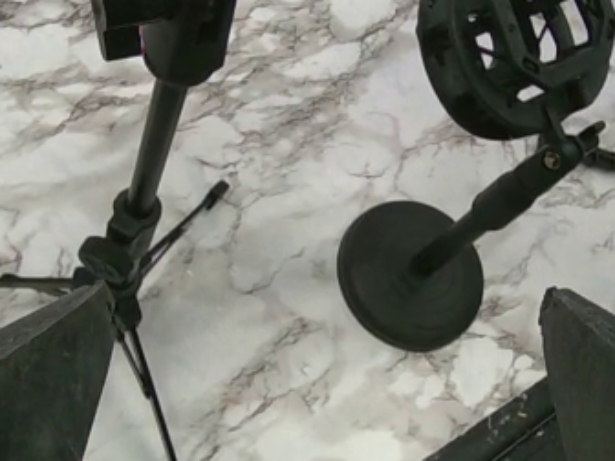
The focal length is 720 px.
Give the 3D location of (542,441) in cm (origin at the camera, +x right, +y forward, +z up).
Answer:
(16.6, 49.6, -14.9)

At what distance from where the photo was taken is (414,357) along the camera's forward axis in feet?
1.603

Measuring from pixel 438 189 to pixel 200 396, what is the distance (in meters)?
0.241

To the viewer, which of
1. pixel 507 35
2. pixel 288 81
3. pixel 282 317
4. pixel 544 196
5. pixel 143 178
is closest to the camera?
pixel 143 178

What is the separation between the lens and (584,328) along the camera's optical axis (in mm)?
120

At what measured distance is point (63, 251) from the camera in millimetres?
441

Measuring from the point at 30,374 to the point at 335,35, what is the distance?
502 millimetres

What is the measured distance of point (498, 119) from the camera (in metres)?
0.326

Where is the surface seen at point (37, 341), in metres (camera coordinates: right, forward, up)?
(-0.043, 0.118, -0.018)

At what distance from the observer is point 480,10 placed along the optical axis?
31.7 centimetres

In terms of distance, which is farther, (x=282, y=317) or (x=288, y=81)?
(x=288, y=81)

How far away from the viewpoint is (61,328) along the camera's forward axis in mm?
127

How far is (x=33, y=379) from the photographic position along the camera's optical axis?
116mm

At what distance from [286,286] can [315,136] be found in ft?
0.400

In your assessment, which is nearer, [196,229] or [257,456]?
[257,456]

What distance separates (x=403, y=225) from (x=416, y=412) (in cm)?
12.9

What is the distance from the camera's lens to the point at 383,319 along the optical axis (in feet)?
1.567

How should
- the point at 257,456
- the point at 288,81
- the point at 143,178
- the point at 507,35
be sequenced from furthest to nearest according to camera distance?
the point at 288,81
the point at 257,456
the point at 507,35
the point at 143,178

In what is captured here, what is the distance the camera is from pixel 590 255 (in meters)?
0.576

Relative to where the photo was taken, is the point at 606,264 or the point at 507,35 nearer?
the point at 507,35

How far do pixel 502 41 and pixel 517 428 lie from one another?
0.296 metres

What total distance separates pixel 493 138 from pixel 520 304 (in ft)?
0.741

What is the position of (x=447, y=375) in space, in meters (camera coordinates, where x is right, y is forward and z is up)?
(0.097, 0.491, -0.100)
